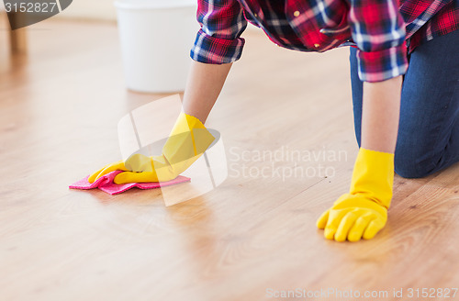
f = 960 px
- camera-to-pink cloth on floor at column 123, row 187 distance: 1.90 metres.
